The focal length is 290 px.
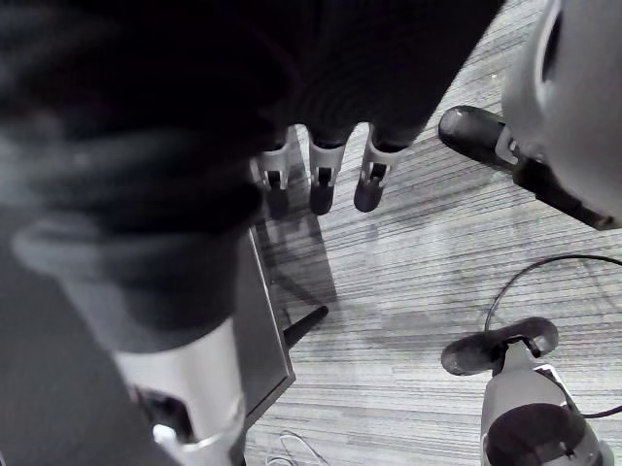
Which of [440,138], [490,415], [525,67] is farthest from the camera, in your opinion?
[440,138]

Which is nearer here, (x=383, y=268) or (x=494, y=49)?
(x=494, y=49)

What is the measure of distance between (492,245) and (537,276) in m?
0.090

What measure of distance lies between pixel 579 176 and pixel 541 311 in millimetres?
488

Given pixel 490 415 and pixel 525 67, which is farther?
pixel 490 415

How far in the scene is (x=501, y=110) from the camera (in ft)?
1.558

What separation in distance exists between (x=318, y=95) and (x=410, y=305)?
1.991ft

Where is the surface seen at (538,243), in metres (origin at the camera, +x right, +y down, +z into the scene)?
(0.396, -0.001, 0.495)

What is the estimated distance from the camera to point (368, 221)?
0.618m

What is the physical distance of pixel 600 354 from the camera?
0.496m

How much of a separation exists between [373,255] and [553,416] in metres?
0.382

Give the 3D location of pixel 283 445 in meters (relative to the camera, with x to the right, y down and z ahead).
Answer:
(-0.058, 0.592, 0.864)

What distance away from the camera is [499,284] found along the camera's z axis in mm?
535

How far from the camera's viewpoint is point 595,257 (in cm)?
47.0

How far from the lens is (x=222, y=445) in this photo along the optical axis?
74 mm

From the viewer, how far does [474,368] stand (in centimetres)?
56.2

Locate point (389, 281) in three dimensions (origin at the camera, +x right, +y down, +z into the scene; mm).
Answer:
(183, 79, 626)

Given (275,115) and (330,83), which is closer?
(275,115)

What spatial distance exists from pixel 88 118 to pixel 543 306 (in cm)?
67.0

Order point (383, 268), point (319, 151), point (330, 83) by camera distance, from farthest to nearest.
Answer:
point (383, 268) > point (319, 151) > point (330, 83)

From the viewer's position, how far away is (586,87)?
0.120 metres

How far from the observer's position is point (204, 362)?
0.210 feet

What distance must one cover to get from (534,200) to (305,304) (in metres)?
0.504
